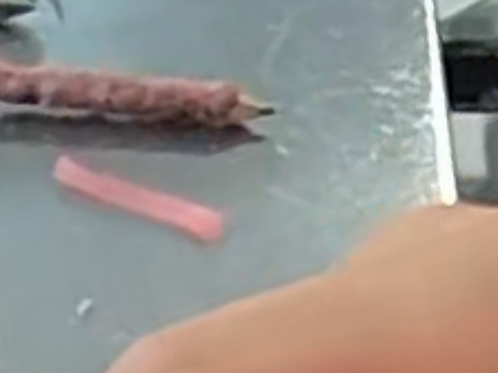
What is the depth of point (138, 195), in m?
0.290
